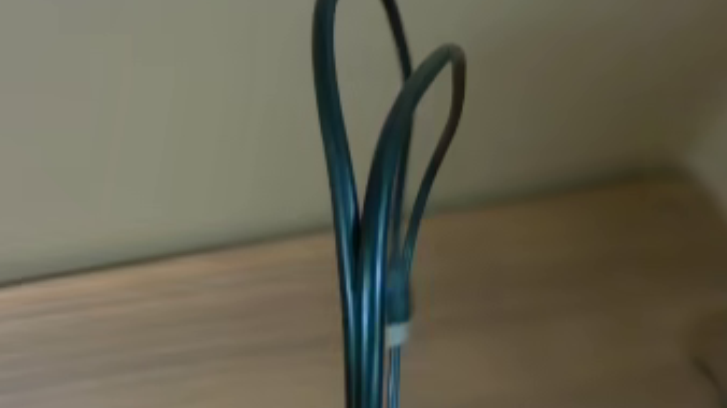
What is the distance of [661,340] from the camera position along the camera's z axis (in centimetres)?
65.8

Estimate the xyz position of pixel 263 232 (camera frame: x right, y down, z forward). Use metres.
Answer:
(-0.095, 0.027, 0.666)

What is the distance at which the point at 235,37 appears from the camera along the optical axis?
0.474 metres

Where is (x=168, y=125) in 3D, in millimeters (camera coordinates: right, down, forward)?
(-146, -59, 522)

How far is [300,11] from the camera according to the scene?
471 mm

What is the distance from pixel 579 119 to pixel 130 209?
422 millimetres

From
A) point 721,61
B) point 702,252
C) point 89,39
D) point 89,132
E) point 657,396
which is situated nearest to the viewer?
point 89,39

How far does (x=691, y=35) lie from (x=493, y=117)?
0.189 m

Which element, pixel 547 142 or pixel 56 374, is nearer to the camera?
pixel 56 374

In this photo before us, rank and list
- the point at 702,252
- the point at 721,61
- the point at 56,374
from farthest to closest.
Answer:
1. the point at 702,252
2. the point at 721,61
3. the point at 56,374

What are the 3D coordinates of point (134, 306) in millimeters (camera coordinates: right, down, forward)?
(-200, 89, 610)

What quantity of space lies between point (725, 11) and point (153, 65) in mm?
484

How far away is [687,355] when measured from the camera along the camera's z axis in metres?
0.652

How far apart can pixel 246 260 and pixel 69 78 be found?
250 mm

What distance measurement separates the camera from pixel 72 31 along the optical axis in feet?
1.415

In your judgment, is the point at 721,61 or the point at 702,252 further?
the point at 702,252

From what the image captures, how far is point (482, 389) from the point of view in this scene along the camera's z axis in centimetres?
60.5

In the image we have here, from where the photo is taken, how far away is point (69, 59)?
448 millimetres

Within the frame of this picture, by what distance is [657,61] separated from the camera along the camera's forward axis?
0.633m

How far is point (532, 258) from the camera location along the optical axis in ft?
2.283

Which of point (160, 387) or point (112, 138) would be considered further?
point (160, 387)

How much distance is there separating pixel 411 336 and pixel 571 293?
168 mm

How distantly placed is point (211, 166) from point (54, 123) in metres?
0.128
